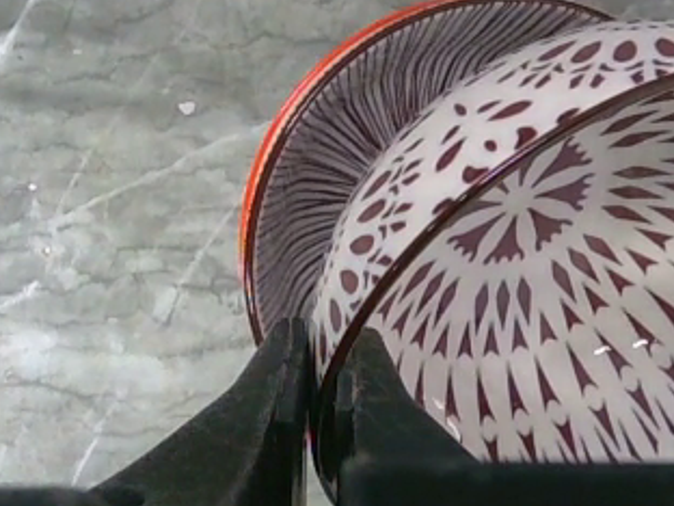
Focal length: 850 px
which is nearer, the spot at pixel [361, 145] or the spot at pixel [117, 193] the spot at pixel [361, 145]
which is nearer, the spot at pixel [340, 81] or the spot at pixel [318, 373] the spot at pixel [318, 373]
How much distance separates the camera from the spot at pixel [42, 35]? about 22.9cm
